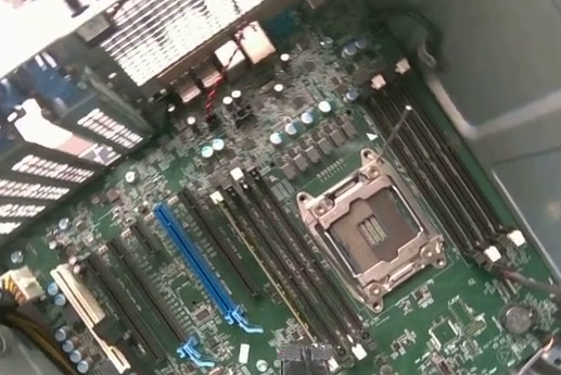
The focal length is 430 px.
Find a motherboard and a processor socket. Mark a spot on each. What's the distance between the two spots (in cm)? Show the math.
Motherboard: pixel (309, 204), depth ≈ 30.6 cm
Processor socket: pixel (369, 224), depth ≈ 30.8 cm
Gap across the image ≈ 4.5 cm
Depth gap = 30.8 - 30.6 = 0.2 cm
Straight-line distance = sqrt(gap across the image^2 + depth gap^2) = sqrt(4.5^2 + 0.2^2) = 4.5 cm
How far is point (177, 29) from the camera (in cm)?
23.5
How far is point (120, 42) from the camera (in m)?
0.213
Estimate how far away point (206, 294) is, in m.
0.308
